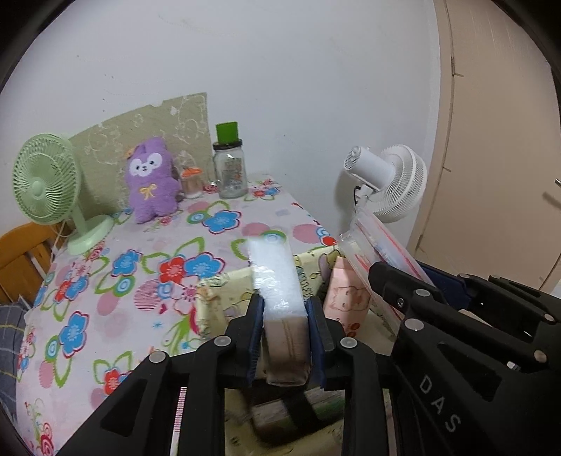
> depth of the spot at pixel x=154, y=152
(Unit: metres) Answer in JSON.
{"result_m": 0.449}
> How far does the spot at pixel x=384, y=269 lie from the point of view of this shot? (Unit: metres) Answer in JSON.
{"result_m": 0.113}
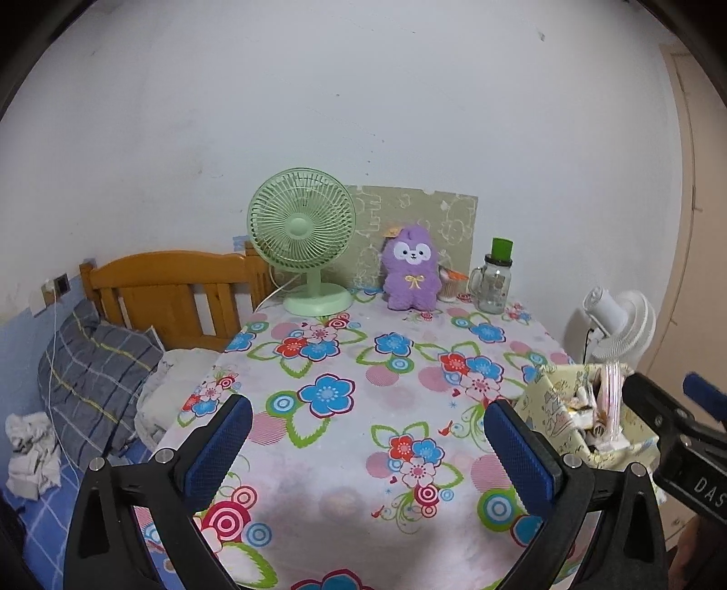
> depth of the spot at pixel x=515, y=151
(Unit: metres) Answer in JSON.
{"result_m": 0.605}
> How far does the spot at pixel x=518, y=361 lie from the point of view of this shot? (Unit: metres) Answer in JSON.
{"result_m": 0.481}
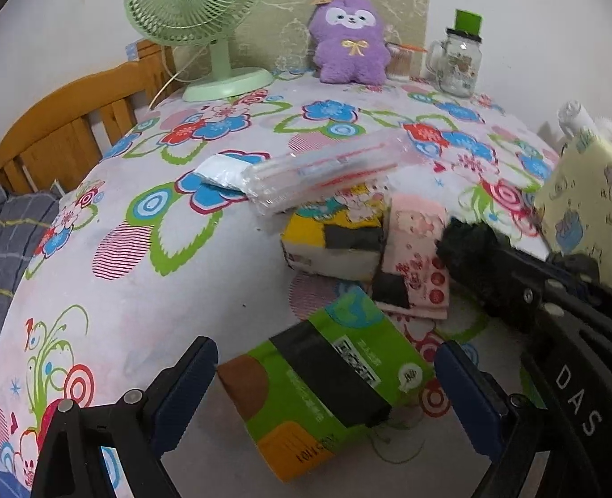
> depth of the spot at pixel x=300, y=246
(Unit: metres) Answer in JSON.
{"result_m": 0.142}
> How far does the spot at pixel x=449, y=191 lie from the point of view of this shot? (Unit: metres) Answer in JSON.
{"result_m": 0.207}
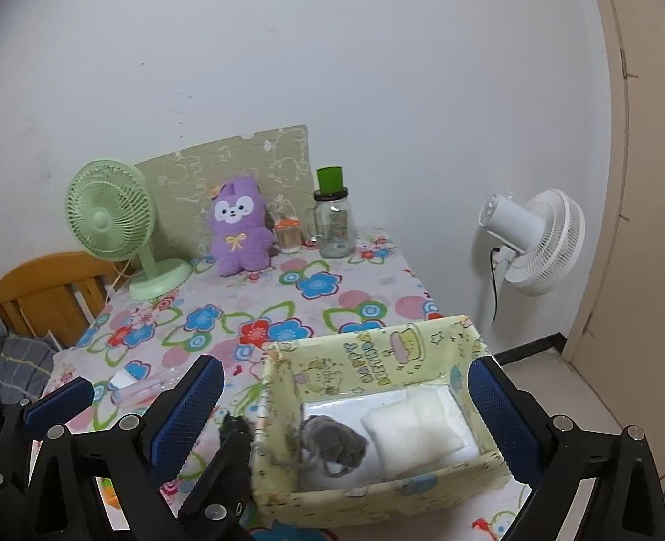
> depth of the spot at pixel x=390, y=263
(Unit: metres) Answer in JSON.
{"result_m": 0.601}
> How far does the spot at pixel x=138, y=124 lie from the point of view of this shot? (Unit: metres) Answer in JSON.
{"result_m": 0.579}
